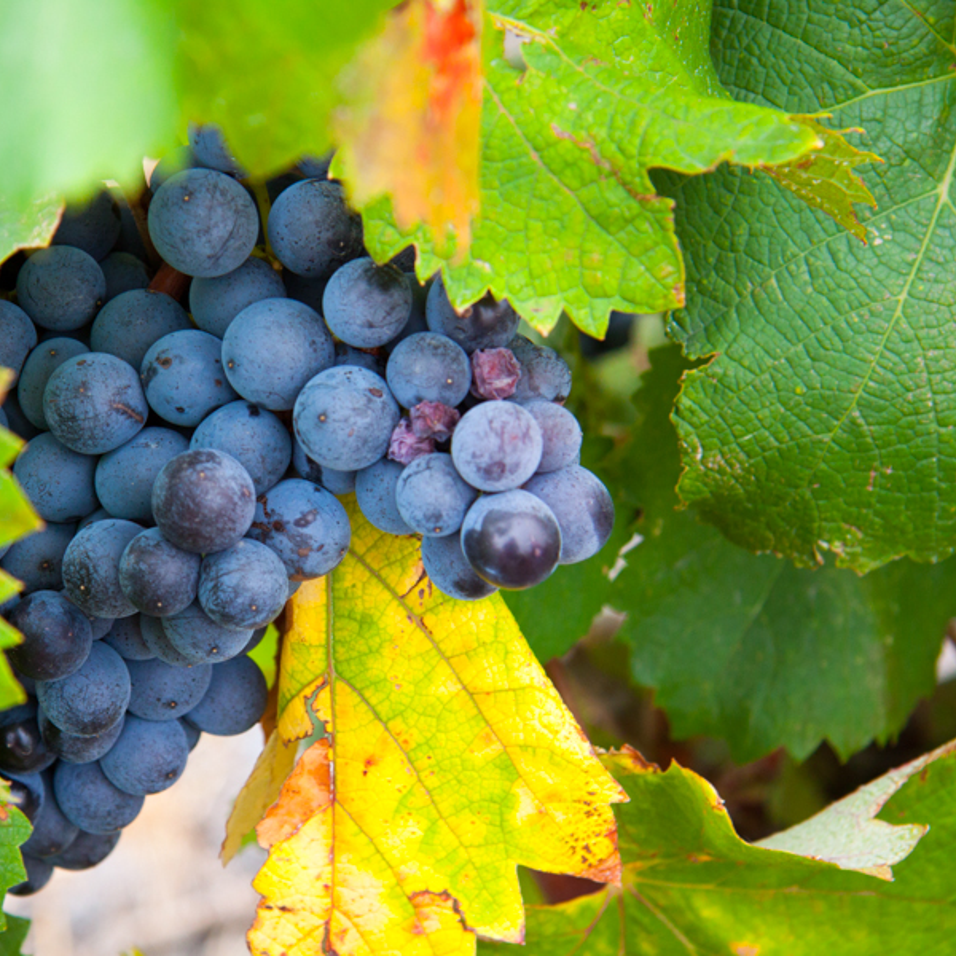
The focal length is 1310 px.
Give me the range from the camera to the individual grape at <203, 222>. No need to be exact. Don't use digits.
One hundred seventy-one millimetres
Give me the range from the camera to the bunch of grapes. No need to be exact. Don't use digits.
One hundred seventy millimetres
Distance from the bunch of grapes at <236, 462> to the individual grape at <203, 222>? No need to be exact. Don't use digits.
Thirty-two millimetres
